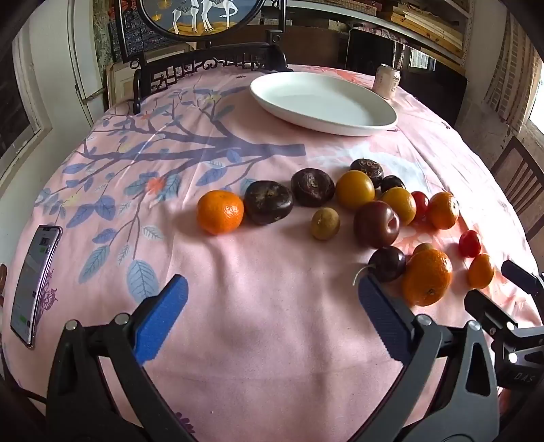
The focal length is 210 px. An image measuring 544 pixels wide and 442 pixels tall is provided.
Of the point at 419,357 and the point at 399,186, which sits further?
the point at 399,186

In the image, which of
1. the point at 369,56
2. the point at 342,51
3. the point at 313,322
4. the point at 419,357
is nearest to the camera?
the point at 419,357

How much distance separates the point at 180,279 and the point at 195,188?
0.380ft

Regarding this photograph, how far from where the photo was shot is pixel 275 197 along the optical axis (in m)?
0.17

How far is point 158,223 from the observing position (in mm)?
171

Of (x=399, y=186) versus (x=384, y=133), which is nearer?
(x=399, y=186)

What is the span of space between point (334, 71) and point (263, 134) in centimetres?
49.8

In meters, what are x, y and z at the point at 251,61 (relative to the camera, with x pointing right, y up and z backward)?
(-0.055, 0.401, -0.436)

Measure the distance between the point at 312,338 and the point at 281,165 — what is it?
172 millimetres

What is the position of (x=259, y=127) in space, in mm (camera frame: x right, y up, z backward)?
(-18, 121, -269)

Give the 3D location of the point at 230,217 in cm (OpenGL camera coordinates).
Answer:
(-3.1, -0.1, -15.5)

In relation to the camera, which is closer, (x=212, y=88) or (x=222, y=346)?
(x=222, y=346)

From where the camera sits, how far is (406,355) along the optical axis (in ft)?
0.17

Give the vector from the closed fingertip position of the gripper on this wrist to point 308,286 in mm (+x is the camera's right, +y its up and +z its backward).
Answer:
(27, -17, -15)

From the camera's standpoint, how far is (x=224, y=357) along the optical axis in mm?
111

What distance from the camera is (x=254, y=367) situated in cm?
10.8

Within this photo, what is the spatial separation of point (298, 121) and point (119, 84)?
139.1 centimetres

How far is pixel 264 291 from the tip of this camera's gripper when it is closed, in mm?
23

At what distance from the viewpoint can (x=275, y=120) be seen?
0.28m

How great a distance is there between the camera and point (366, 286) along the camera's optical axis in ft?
0.33

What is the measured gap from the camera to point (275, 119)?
0.28 meters

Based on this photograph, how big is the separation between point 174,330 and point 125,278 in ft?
0.20

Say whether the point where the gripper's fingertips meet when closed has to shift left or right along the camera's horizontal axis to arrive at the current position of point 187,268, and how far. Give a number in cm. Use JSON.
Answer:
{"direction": "left", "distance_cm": 6.5}

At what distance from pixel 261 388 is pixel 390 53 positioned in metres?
2.92

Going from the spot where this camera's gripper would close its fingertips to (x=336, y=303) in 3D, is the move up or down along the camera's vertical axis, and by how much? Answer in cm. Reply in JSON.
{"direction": "down", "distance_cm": 2.9}

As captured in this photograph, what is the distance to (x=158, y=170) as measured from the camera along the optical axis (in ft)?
0.71

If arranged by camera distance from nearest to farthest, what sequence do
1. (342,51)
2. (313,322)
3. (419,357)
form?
(419,357) < (313,322) < (342,51)
